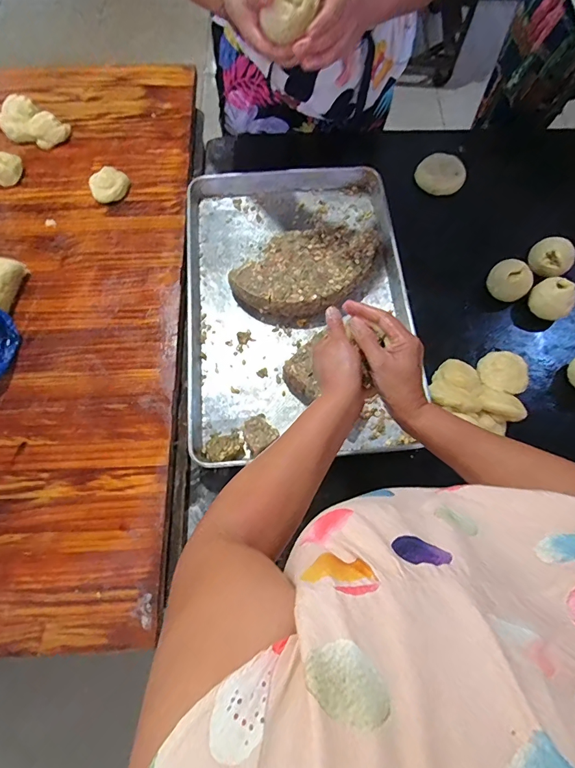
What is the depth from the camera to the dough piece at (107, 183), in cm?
81.9
